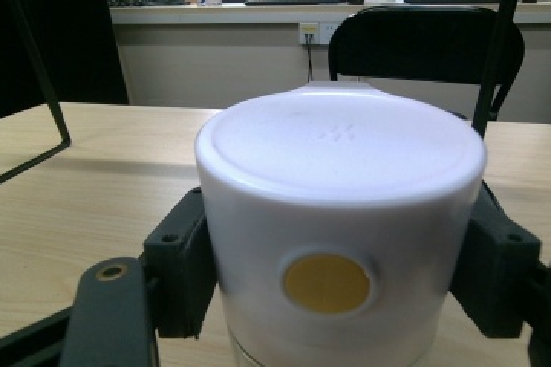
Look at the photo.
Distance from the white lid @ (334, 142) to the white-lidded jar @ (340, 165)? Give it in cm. 1 cm
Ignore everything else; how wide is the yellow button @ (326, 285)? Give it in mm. 16 mm
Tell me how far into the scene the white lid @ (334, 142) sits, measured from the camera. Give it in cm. 7 cm
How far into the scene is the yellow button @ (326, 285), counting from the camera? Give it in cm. 6 cm
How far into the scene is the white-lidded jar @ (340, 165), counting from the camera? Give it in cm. 6 cm
